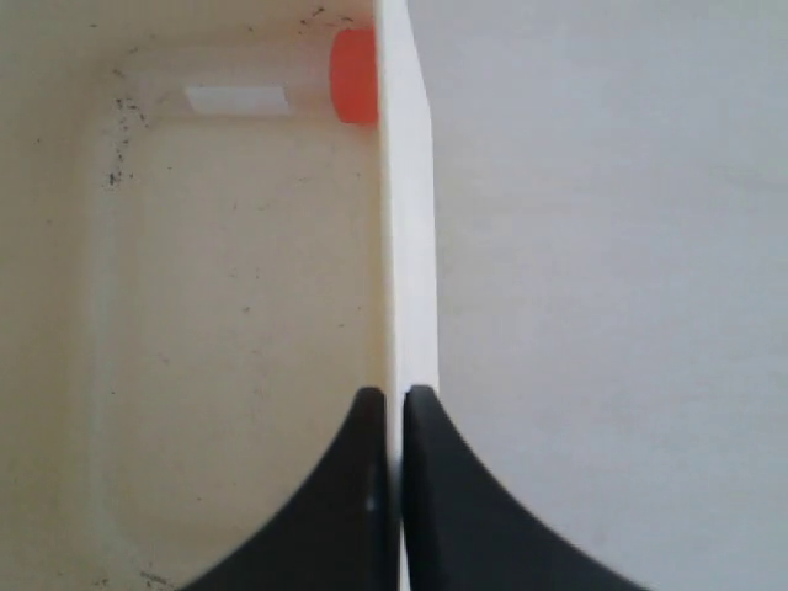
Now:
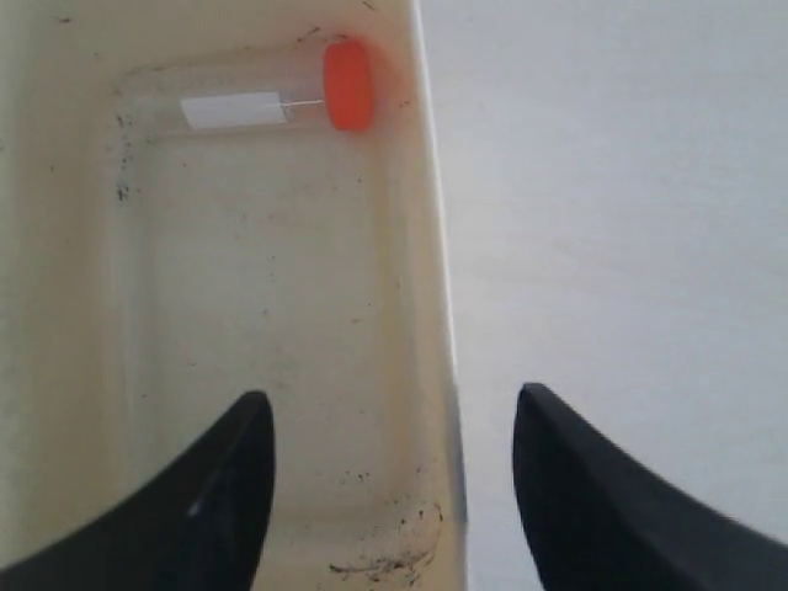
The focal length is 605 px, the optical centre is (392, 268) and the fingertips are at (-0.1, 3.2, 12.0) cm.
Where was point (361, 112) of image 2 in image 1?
[366, 105]
